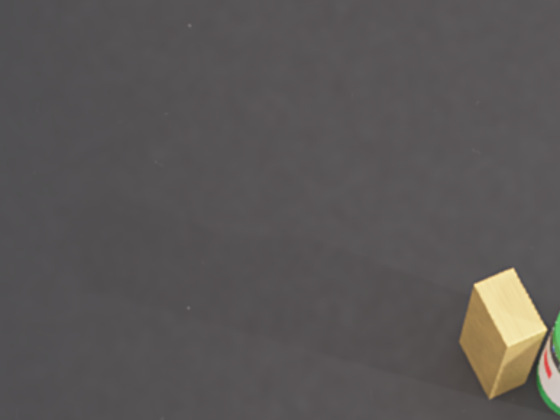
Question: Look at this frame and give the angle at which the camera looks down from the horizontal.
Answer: 64°.

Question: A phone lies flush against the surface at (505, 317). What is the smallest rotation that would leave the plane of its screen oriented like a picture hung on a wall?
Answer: 90°.

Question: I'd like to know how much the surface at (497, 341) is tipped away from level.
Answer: 89°.

